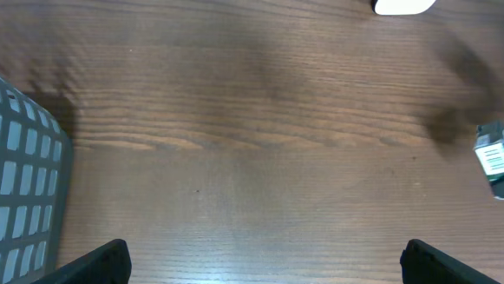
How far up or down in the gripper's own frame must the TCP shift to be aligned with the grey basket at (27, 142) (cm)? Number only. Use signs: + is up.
-2.5
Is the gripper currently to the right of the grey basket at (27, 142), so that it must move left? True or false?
True
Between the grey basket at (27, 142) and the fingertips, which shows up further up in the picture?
The grey basket at (27, 142)
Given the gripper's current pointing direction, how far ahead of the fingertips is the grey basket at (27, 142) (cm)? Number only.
15.7
